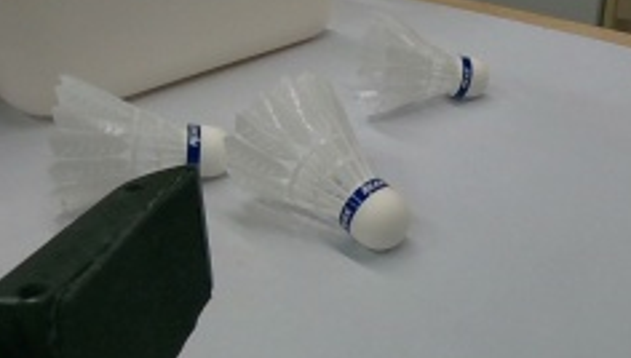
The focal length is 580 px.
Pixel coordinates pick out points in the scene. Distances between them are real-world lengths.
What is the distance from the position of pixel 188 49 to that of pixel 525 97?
0.735ft

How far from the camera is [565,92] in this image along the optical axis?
1.167 feet

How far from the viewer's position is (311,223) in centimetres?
26.2

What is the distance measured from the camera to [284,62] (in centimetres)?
43.6

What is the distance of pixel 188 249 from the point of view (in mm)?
93

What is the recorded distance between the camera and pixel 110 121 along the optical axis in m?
0.276

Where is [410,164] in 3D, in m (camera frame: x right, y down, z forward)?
(0.049, -0.008, 0.297)

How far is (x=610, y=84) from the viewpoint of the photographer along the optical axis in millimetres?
361

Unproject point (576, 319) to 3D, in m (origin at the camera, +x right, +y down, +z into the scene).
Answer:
(0.092, 0.050, 0.196)

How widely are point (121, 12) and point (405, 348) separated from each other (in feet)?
0.884

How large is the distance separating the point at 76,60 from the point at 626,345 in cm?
32.4

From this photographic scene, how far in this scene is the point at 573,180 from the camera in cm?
26.9

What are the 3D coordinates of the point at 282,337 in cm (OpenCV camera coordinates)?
(-1.0, 5.5, 20.8)

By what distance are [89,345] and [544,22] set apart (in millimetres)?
547

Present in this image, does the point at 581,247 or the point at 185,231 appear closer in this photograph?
the point at 185,231

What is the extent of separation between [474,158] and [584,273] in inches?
3.81

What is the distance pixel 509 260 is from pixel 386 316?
0.057 meters

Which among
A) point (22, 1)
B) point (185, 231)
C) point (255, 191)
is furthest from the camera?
point (22, 1)

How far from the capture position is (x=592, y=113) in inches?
12.85

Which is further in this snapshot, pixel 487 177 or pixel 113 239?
pixel 487 177

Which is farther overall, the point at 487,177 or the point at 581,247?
the point at 487,177

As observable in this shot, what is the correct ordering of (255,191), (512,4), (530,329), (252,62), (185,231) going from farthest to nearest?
(512,4), (252,62), (255,191), (530,329), (185,231)

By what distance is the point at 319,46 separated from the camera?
1.515ft
